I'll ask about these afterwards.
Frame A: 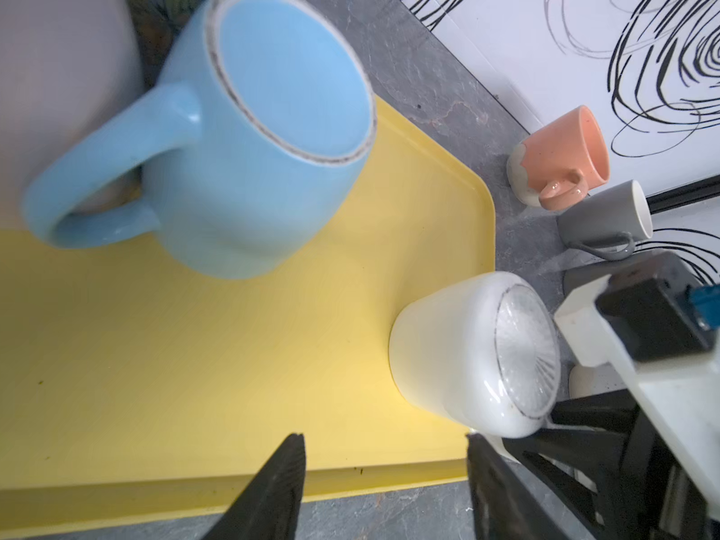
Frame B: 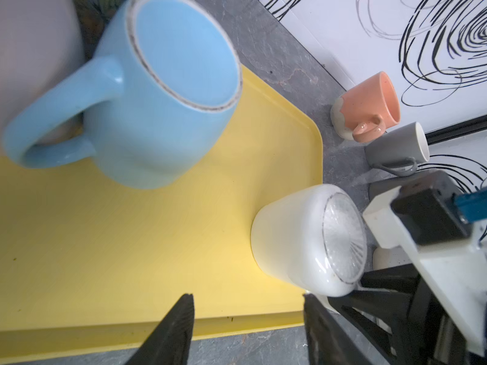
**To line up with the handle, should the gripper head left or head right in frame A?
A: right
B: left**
B: left

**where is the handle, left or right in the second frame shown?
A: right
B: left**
B: left

